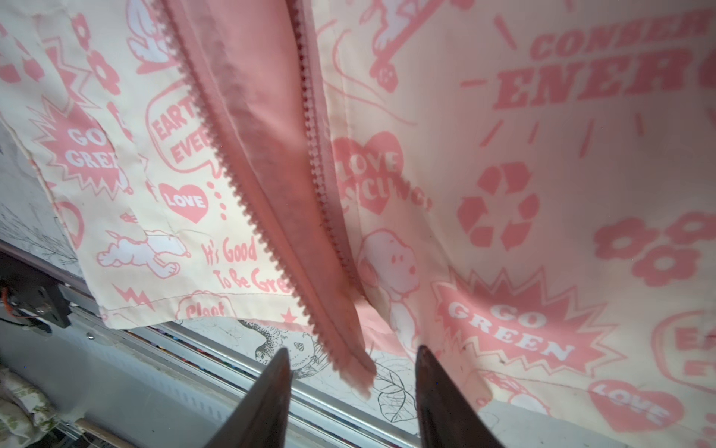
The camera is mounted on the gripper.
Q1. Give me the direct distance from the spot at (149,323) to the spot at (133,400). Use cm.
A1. 28.4

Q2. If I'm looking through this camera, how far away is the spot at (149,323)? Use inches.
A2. 6.9

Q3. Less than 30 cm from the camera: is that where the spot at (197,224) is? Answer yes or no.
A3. yes

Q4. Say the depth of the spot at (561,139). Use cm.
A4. 7.9

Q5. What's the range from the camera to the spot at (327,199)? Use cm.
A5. 10.3

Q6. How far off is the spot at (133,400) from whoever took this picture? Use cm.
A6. 34.4

